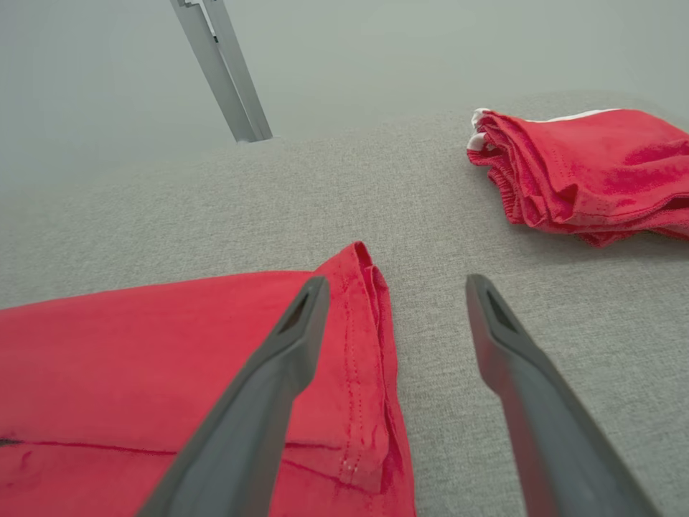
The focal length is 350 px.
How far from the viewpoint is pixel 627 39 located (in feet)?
1.86

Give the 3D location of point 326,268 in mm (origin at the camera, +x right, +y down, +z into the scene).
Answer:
(-11, 6, 215)

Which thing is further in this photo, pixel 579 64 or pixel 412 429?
pixel 579 64

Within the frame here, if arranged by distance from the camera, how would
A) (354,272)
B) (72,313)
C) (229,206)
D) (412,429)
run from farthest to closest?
1. (229,206)
2. (72,313)
3. (354,272)
4. (412,429)

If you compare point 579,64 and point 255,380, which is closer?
point 255,380

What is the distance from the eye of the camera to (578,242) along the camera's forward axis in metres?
0.20

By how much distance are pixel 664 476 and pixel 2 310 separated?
1.240 ft

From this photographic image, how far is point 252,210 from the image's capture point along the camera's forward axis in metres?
0.29

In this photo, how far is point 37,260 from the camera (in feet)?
1.00

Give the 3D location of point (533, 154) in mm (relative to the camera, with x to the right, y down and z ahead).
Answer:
(109, -60, 193)

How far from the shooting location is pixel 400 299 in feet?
0.66

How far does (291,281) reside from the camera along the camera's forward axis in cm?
21.9

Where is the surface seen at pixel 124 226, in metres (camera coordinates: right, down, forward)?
(-0.182, -0.027, 0.311)

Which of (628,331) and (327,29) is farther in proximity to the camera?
(327,29)

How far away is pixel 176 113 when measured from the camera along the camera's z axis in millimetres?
686

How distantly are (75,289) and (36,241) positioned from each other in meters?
0.11

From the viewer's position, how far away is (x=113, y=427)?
0.18 meters

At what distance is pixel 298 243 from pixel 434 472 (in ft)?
0.53

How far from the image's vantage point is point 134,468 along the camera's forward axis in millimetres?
168

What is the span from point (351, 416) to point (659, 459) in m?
0.13

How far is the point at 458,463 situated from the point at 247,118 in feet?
2.27

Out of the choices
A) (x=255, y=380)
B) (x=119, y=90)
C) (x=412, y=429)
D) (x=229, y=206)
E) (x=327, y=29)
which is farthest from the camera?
(x=119, y=90)

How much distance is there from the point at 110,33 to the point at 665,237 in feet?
2.57
